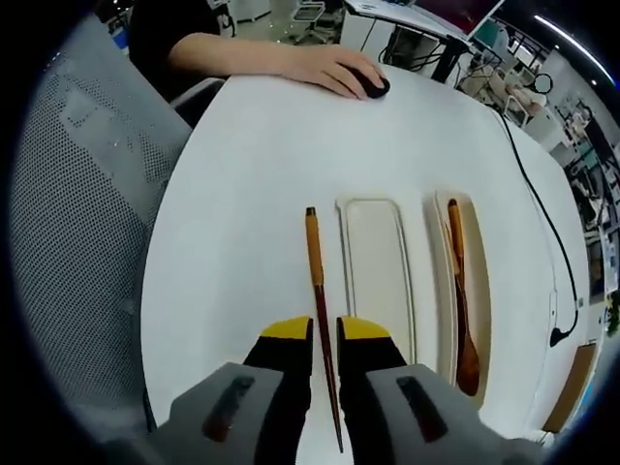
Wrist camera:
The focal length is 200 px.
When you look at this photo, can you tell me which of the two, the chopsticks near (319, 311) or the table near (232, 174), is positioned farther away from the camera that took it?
The table

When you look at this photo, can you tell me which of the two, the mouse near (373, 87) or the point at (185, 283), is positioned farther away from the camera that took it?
The mouse near (373, 87)

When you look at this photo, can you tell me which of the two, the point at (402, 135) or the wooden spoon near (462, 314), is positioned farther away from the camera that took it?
The point at (402, 135)

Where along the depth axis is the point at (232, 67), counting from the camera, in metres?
Approximately 0.227 m

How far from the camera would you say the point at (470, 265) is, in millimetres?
Approximately 155 mm

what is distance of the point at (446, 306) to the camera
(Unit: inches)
Approximately 5.7 in

